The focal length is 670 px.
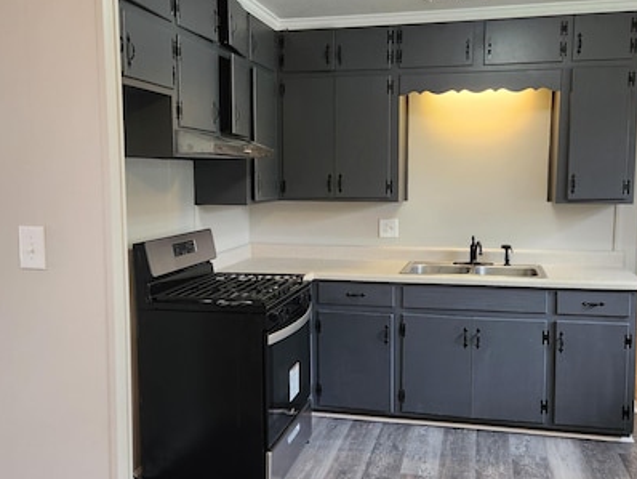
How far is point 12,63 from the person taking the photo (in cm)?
175

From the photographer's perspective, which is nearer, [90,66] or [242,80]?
[90,66]

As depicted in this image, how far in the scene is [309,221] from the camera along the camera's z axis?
4.61m

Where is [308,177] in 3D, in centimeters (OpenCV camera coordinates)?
(-6, -40, 426)

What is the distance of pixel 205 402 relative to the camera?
2.97 meters

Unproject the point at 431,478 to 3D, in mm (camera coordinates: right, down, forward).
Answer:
(539, 1139, 3179)

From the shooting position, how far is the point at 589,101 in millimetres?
3830

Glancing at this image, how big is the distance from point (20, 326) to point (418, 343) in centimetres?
242

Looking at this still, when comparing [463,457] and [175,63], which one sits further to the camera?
[463,457]

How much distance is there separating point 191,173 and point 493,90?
1.90 m

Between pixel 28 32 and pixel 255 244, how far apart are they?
301 cm

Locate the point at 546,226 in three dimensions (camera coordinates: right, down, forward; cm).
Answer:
(146, -8, 426)

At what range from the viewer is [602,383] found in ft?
11.7

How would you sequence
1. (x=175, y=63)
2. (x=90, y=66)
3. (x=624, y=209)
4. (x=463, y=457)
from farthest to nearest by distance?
(x=624, y=209)
(x=463, y=457)
(x=175, y=63)
(x=90, y=66)

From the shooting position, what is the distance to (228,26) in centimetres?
338

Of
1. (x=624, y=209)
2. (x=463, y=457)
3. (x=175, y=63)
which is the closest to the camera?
(x=175, y=63)

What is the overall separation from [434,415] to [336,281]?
95 cm

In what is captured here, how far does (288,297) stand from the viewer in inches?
127

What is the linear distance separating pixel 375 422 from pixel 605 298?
1462 mm

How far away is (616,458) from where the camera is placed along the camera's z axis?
3.38 meters

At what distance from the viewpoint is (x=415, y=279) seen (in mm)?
3729

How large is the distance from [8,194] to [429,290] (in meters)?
2.46

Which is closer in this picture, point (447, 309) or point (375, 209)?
point (447, 309)
